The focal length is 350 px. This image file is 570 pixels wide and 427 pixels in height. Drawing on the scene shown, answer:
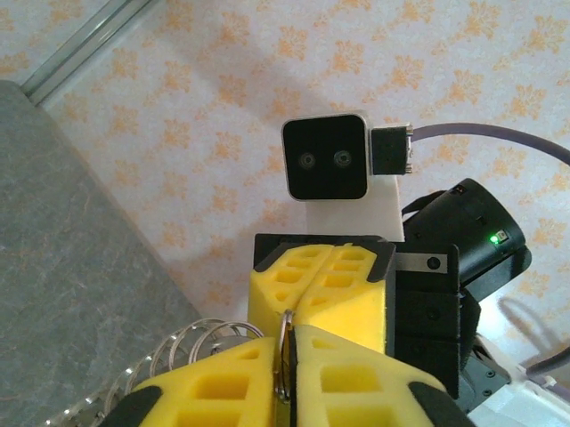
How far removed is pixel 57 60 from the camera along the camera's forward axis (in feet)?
1.876

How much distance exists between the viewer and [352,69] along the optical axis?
556 mm

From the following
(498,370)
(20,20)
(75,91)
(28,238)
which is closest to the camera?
(498,370)

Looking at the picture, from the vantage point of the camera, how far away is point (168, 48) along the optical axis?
1.892ft

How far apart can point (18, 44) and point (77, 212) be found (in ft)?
0.836

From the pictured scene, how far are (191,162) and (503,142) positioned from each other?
1.713 ft

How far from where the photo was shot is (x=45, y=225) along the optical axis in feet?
1.523

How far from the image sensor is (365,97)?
1.851 ft

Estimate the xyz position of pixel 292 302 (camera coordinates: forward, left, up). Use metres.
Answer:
(0.107, -0.004, -0.027)

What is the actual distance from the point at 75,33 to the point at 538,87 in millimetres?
728

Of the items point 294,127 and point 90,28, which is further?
point 90,28

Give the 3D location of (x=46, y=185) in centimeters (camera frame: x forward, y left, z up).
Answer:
(50.5, 34.0, 4.2)

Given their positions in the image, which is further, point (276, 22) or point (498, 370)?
point (276, 22)

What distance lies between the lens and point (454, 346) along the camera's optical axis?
0.154 metres

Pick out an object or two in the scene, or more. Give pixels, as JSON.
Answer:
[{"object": "thin silvery metal keyring", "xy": [282, 350]}]

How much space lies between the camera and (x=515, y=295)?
620 millimetres

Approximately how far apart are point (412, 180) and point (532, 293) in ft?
0.983

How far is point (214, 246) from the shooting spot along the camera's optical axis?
2.172 feet
